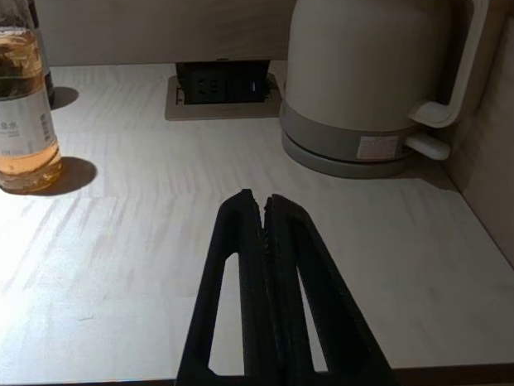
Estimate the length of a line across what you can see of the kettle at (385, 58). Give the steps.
True span ≈ 16.7 cm
Endpoints: (290, 40), (486, 77)
Apparent span = √((486 − 290)² + (77 − 40)²) = 199 px
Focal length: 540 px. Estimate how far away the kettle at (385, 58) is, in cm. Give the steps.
Distance from the camera = focal length × true span / apparent span = 540 × 16.7 / 199 = 45.3 cm
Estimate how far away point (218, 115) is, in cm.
60.4
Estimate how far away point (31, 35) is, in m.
0.425
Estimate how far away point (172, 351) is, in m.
0.343
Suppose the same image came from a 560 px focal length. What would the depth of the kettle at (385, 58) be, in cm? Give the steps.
Distance from the camera = focal length × true span / apparent span = 560 × 16.7 / 199 = 47.0 cm
